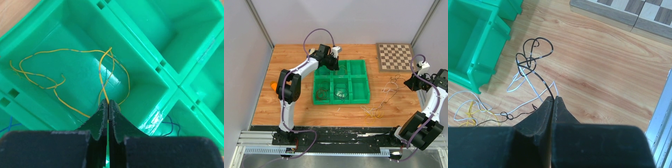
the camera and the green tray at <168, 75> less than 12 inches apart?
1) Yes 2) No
1
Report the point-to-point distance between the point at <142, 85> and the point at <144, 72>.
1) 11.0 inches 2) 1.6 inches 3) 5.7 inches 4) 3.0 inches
2
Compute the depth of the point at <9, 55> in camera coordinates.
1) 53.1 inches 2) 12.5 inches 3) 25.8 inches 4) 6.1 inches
4
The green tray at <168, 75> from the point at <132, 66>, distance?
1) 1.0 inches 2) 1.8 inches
2
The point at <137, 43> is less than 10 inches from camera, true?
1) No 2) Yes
2
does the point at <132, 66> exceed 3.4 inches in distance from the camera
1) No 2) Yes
2
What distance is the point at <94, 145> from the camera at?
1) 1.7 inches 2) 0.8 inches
1
